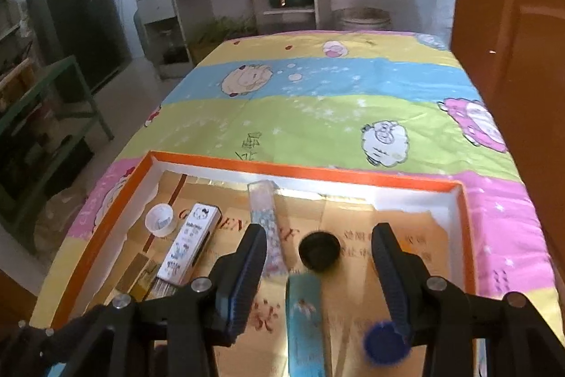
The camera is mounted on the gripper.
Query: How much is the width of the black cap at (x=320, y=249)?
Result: 0.031 metres
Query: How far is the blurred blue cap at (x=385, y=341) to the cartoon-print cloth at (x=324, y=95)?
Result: 0.298 metres
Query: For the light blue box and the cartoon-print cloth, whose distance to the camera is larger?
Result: The cartoon-print cloth
